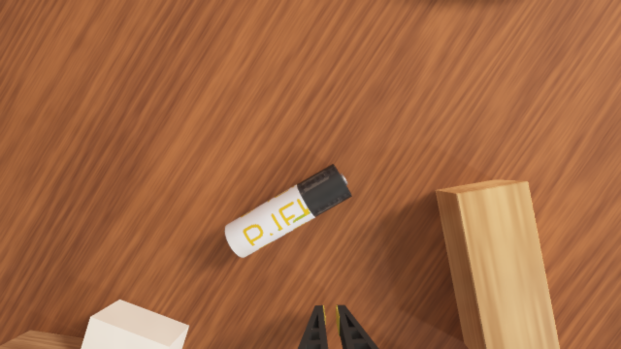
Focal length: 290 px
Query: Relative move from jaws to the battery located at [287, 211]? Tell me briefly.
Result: It's 2.3 cm to the left, 5.9 cm up and 0.9 cm back.
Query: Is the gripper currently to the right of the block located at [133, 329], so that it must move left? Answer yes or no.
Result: Yes.
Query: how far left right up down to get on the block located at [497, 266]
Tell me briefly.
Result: The offset is 7.7 cm to the right and 3.5 cm up.
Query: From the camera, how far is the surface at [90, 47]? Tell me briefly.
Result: Approximately 18.1 cm.
